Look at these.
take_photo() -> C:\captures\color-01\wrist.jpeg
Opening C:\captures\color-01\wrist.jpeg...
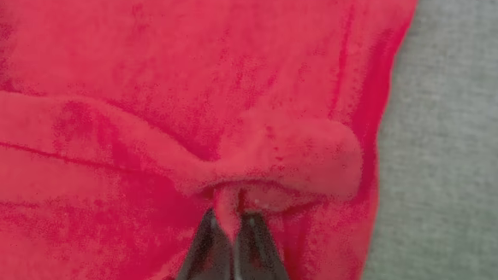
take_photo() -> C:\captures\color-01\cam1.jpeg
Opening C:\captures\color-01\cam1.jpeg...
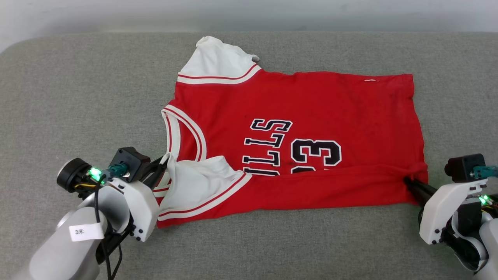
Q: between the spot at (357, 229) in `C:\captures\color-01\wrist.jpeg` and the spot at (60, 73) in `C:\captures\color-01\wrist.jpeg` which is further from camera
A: The spot at (60, 73) in `C:\captures\color-01\wrist.jpeg`.
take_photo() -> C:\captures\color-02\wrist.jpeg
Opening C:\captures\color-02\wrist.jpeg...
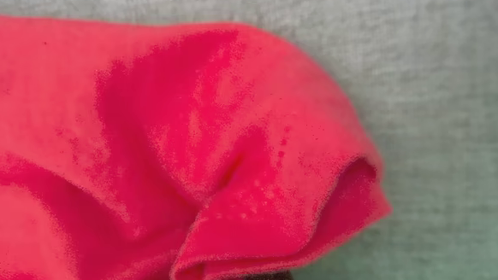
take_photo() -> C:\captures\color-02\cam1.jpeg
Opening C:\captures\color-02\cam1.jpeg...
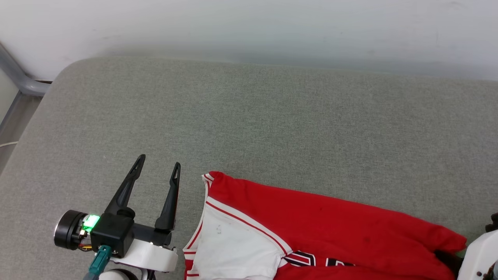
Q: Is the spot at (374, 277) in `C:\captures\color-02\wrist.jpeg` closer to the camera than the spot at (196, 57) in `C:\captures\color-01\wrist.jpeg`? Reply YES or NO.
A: YES.
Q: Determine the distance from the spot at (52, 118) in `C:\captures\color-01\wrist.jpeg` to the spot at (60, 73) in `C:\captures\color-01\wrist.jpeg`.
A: About 18 mm.
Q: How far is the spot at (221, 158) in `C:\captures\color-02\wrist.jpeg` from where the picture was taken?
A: About 91 mm.
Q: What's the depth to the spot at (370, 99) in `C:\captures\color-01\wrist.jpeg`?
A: About 111 mm.
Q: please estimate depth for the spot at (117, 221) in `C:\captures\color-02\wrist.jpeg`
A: About 100 mm.
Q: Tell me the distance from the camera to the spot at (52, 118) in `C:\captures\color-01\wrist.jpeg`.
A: About 113 mm.
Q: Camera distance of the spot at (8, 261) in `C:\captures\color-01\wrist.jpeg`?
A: About 104 mm.
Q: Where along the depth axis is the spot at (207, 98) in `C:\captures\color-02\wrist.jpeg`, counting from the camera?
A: About 94 mm.
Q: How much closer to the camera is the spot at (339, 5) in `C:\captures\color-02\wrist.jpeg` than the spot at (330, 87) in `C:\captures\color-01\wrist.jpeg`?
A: 27 mm.
